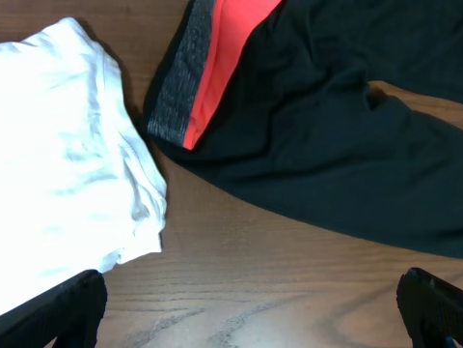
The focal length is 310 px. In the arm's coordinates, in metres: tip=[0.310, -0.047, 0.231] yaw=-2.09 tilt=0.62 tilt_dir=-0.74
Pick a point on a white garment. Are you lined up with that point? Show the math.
White garment: pixel (54, 184)
Spot straight below the gripper: (215, 239)
Gap right in the image ≈ -0.134 m
Gap up in the image ≈ 0.047 m
Image right, in the arm's axes = (cos(yaw), sin(yaw)) = (cos(-2.09), sin(-2.09)) = (-0.496, -0.868)
Image up, in the arm's axes = (-sin(yaw), cos(yaw)) = (0.868, -0.496)
Move = gap right × image right + gap up × image up = -0.134 × (-0.496, -0.868) + 0.047 × (0.868, -0.496) = (0.107, 0.093) m
Target = tip + move = (0.310, -0.047) + (0.107, 0.093) = (0.417, 0.046) m
Distance to move = √(0.107² + 0.093²) = 0.142 m
Lined up (within 0.02 m)? 0.142 ≥ 0.02, so no
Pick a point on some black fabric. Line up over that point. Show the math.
Black fabric: pixel (315, 148)
Spot straight below the gripper: (215, 239)
Gap right in the image ≈ 0.110 m
Gap up in the image ≈ 0.101 m
Image right, in the arm's axes = (cos(yaw), sin(yaw)) = (cos(-2.09), sin(-2.09)) = (-0.496, -0.868)
Image up, in the arm's axes = (-sin(yaw), cos(yaw)) = (0.868, -0.496)
Move = gap right × image right + gap up × image up = 0.110 × (-0.496, -0.868) + 0.101 × (0.868, -0.496) = (0.033, -0.146) m
Target = tip + move = (0.310, -0.047) + (0.033, -0.146) = (0.343, -0.193) m
Distance to move = √(0.033² + (-0.146)²) = 0.150 m
Lined up before moving (within 0.02 m)? 0.150 ≥ 0.02, so no
